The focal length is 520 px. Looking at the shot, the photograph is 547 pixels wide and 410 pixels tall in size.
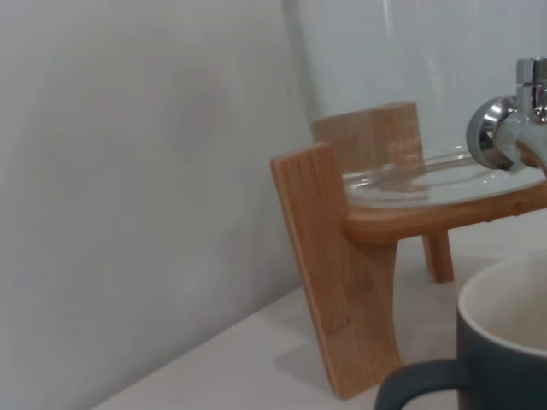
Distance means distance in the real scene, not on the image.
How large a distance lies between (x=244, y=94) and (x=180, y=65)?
0.202 ft

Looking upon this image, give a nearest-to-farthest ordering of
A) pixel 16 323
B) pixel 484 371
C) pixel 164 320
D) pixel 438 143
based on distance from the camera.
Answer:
pixel 484 371, pixel 438 143, pixel 16 323, pixel 164 320

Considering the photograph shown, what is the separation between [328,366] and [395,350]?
4.2cm

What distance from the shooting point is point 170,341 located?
1.321ft

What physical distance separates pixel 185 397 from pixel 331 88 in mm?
220

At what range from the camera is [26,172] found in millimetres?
325

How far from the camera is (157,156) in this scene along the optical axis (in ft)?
1.258

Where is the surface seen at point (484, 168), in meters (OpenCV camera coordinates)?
(0.110, -0.020, 0.267)

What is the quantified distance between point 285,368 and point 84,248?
0.514 ft

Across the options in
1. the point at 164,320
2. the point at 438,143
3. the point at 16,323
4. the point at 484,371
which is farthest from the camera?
the point at 164,320

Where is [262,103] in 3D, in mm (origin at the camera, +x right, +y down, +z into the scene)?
(-4, -88, 443)

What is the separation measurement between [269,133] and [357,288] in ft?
0.668

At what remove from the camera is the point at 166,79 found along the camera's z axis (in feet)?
1.255

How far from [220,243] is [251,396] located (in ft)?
0.447

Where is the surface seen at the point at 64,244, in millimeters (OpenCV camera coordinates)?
(-134, 25, 345)

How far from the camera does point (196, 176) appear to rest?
407 millimetres

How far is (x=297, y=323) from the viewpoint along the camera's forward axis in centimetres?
40.3

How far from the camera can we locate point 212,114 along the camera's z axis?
41.1cm

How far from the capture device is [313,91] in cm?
28.2

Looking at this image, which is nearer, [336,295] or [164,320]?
[336,295]

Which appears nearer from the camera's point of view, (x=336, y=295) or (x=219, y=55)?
(x=336, y=295)

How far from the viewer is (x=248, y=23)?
0.428 m
